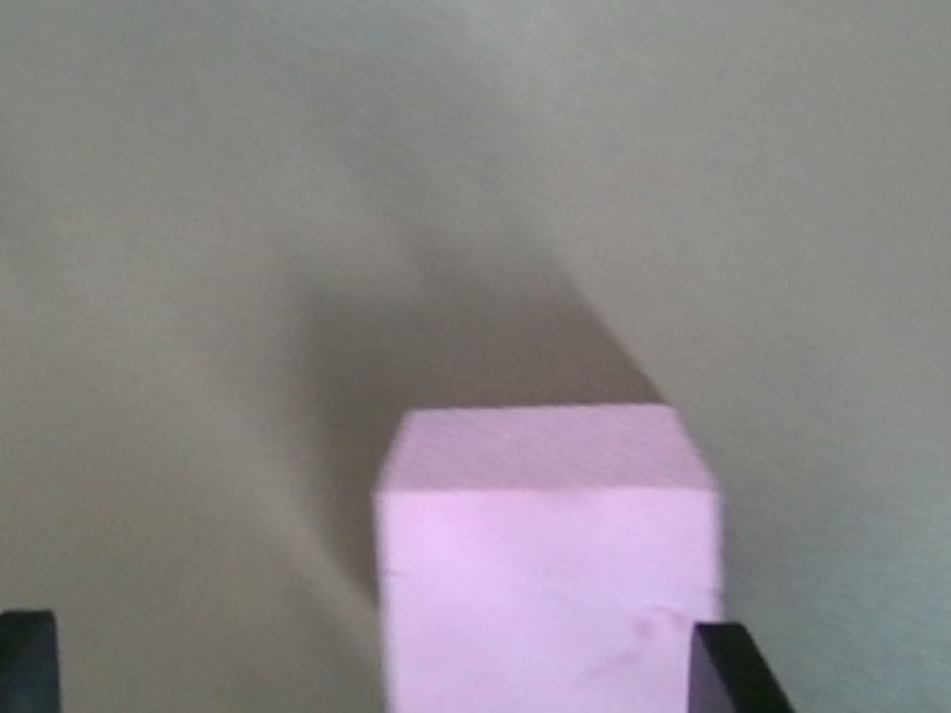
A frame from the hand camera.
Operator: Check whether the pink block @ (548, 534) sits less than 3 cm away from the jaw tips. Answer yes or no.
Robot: no
